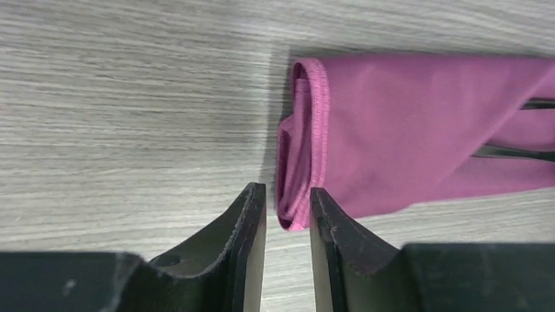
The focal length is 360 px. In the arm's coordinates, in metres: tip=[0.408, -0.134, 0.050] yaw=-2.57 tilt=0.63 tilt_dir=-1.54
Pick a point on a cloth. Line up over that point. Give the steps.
Cloth: pixel (384, 130)
Where the gripper would land: (261, 161)
Error right in the picture ≈ 0.060 m
Error up in the picture ≈ 0.015 m
Picture right, in the arm's axes = (cos(yaw), sin(yaw)) = (cos(-2.57), sin(-2.57)) = (-0.841, -0.541)
Picture up, in the arm's axes = (-sin(yaw), cos(yaw)) = (0.541, -0.841)
Move = error right × picture right + error up × picture up = 0.060 × (-0.841, -0.541) + 0.015 × (0.541, -0.841) = (-0.042, -0.045) m
Goal = tip + move = (0.408, -0.134) + (-0.042, -0.045) = (0.366, -0.179) m
Length of the move = √((-0.042)² + (-0.045)²) = 0.062 m
Lined up before the move (within 0.02 m)? 0.062 ≥ 0.02, so no
